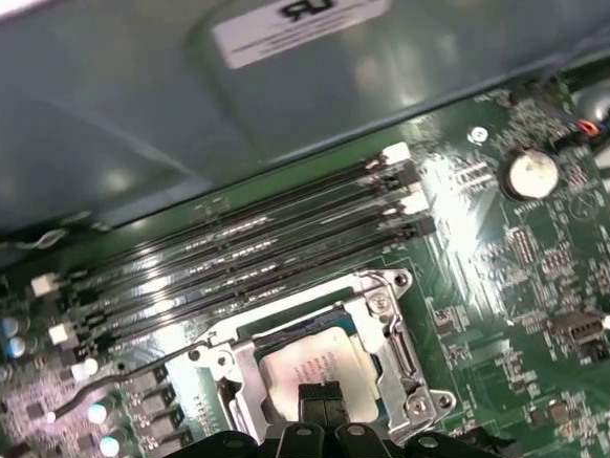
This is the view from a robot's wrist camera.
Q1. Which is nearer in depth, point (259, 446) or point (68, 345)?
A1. Point (259, 446)

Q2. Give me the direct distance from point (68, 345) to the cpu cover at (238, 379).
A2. About 7 centimeters

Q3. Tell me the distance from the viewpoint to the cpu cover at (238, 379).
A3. About 17 centimeters

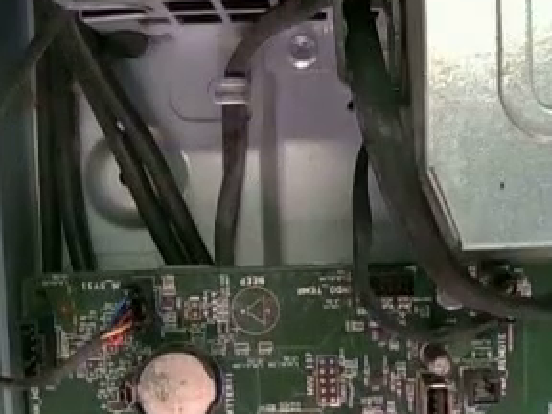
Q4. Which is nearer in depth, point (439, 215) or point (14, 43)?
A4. Point (439, 215)

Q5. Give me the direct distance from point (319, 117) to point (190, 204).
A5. About 4 centimeters

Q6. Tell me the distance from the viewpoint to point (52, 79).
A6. About 21 centimeters

